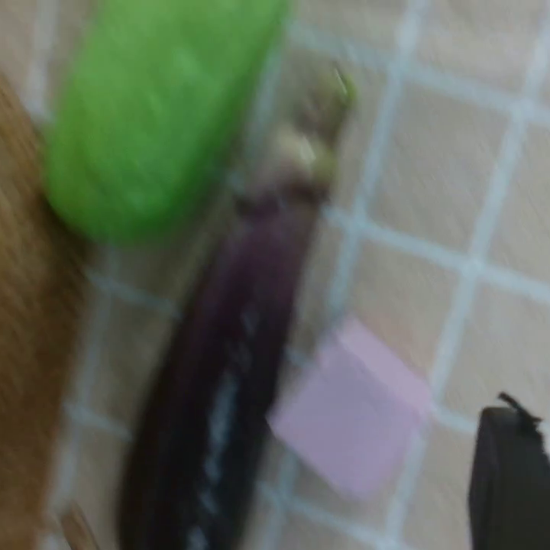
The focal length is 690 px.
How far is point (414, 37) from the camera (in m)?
0.221
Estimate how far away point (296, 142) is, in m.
0.200
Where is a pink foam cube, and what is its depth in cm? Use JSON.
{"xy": [352, 408], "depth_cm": 19.7}
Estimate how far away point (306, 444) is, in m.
0.197
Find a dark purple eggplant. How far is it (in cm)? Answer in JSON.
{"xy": [221, 382], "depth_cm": 19.6}
